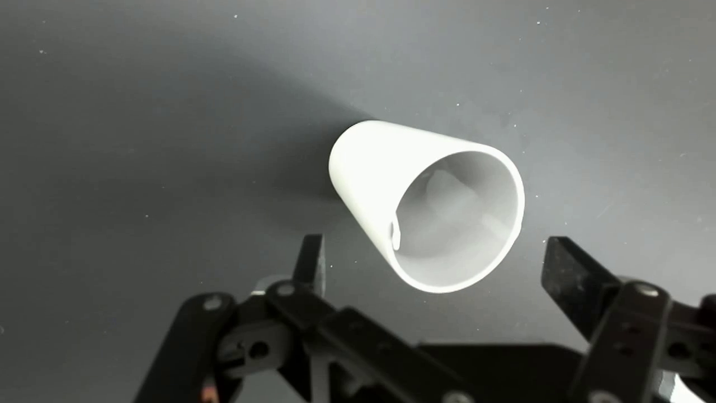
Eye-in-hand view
point (215, 348) z-depth - 9.4cm.
point (165, 225) range from camera - 29.3cm.
depth to point (175, 135) - 27.6cm.
point (297, 107) range from camera - 29.8cm.
depth reading for point (31, 258) - 27.0cm.
3D distance between point (215, 348) and point (175, 135) - 21.8cm.
camera range to point (212, 166) - 29.1cm.
point (118, 281) z distance from camera - 29.5cm.
